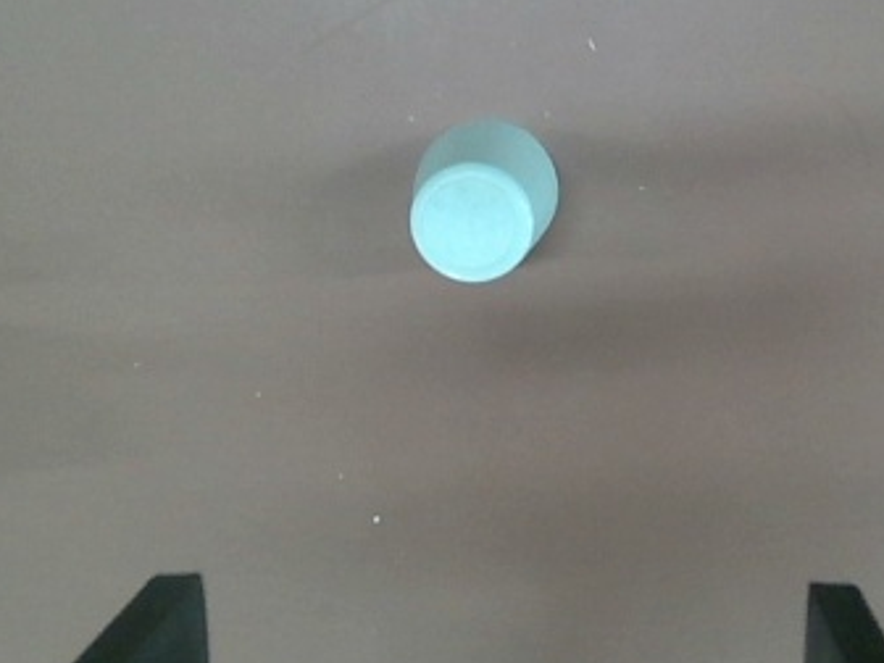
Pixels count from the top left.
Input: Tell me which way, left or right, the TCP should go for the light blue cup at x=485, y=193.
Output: left
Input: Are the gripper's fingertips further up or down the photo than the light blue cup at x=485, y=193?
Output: down
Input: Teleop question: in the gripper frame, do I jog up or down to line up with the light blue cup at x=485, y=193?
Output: up
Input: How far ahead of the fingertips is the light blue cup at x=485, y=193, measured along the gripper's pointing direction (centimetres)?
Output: 30.4 cm
